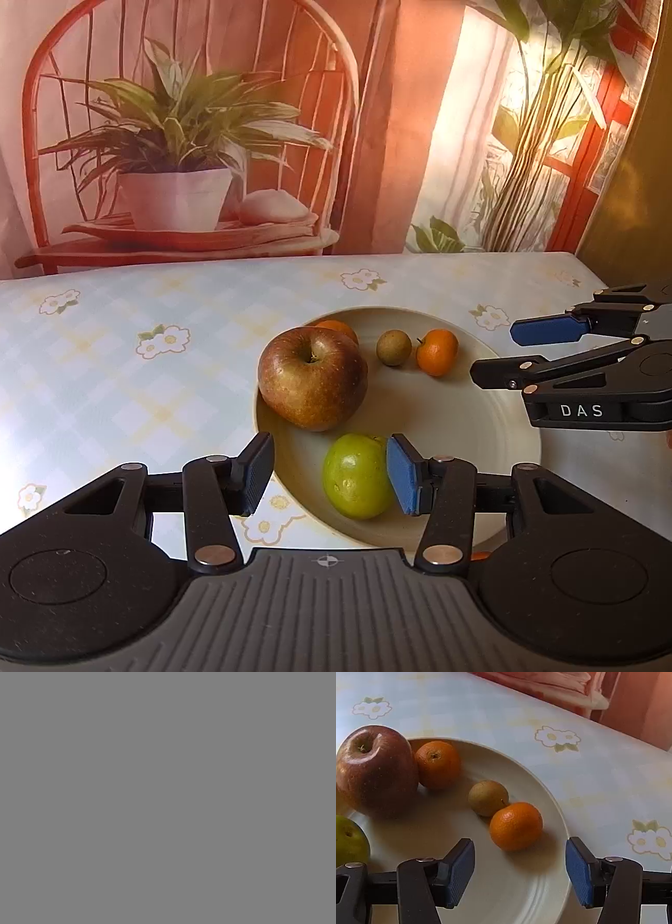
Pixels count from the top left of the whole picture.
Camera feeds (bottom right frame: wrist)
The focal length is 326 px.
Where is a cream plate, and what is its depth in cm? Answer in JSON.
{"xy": [517, 899], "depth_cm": 19.7}
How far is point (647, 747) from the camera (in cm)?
33.4
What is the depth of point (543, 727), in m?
0.331
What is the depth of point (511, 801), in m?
0.244
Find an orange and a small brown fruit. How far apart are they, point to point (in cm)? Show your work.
Orange: pixel (438, 765), depth: about 23.6 cm
Small brown fruit: pixel (488, 797), depth: about 22.9 cm
Difference in the image plane: about 4.5 cm
Depth difference = 23.6 - 22.9 = 0.7 cm
Distance = sqrt(difference in the image plane^2 + depth difference^2) = sqrt(4.5^2 + 0.7^2) = 4.6 cm
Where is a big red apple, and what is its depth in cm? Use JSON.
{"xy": [377, 771], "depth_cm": 19.3}
